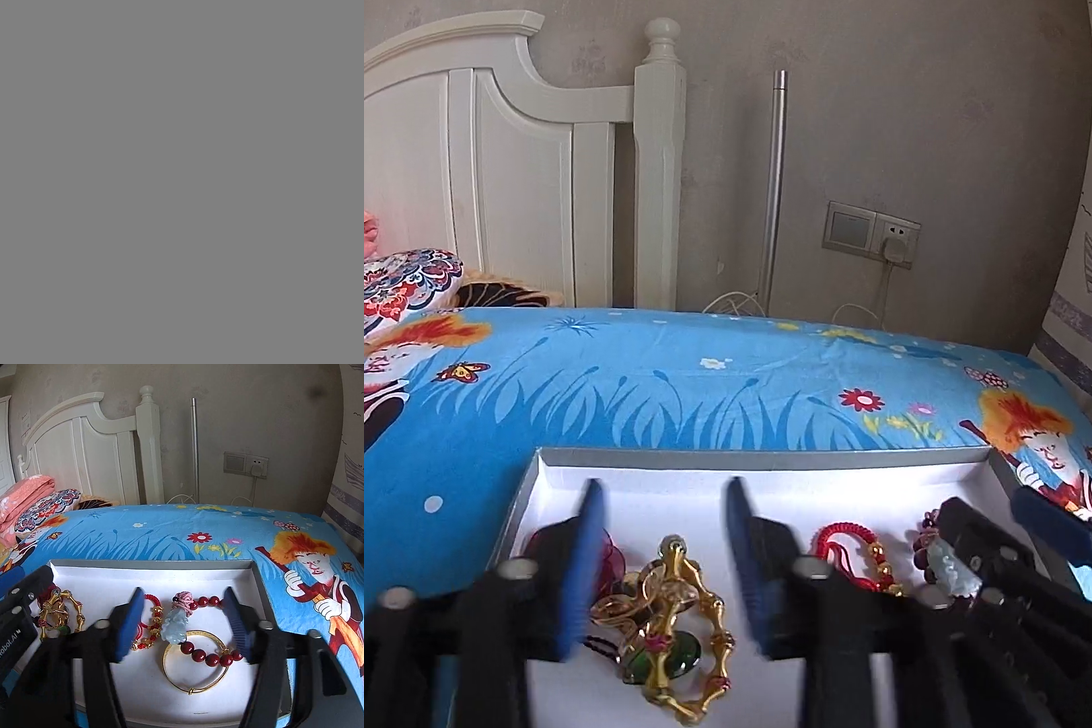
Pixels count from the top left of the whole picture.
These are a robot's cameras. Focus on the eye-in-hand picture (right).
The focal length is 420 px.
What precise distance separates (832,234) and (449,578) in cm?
72.9

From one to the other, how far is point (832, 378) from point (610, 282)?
55.0 cm

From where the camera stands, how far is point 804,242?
72.2cm

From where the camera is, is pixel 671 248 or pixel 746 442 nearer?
pixel 746 442

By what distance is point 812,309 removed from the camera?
77.8 cm

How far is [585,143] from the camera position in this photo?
642 mm

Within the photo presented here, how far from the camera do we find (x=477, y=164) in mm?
676

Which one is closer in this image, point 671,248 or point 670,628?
point 670,628

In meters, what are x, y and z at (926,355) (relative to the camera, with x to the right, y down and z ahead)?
(0.221, -0.012, 0.423)

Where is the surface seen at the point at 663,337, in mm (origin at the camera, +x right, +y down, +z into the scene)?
(-57, -25, 371)

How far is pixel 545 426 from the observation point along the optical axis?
0.257 m

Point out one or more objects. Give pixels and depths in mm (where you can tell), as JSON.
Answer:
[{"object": "white headboard", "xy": [479, 161], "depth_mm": 674}, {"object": "patterned pillow", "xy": [371, 297], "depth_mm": 441}, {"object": "gold bamboo-link bracelet", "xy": [690, 626]}]

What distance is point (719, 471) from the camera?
215 millimetres

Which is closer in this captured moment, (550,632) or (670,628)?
(550,632)

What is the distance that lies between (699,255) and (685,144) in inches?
8.33

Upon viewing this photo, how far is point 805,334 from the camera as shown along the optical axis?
41.0 centimetres

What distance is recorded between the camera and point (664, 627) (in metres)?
0.119

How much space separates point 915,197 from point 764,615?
2.469 ft
